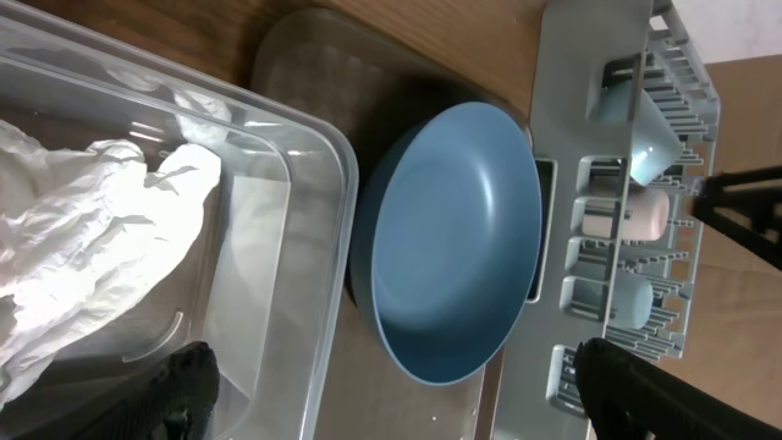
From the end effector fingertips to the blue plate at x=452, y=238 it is 25.3 cm.
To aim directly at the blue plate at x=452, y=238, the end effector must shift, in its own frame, down.
